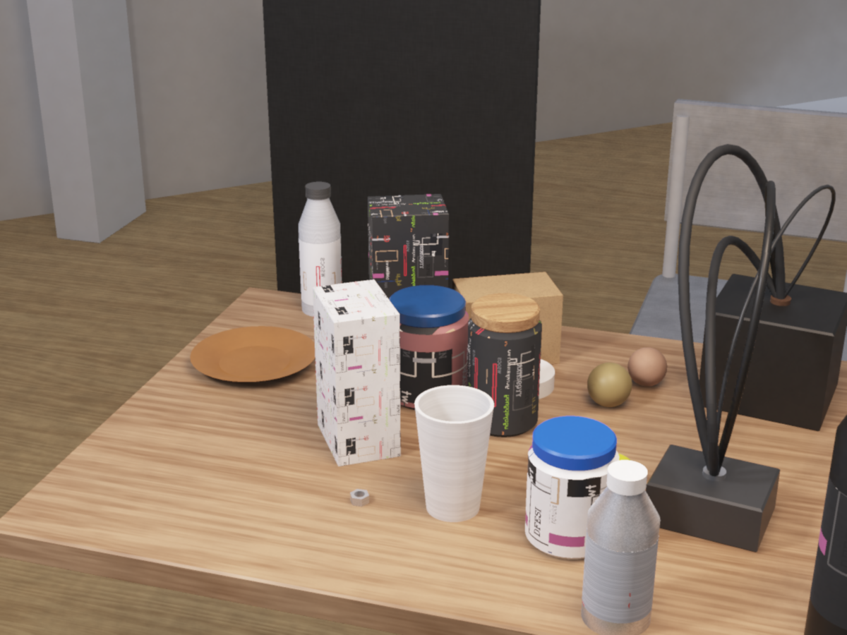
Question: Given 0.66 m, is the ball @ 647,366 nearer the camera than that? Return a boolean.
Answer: False

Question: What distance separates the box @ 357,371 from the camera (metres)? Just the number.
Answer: 1.2

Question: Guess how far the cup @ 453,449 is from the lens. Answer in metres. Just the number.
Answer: 1.1

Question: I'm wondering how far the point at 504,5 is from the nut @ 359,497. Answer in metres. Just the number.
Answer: 2.2

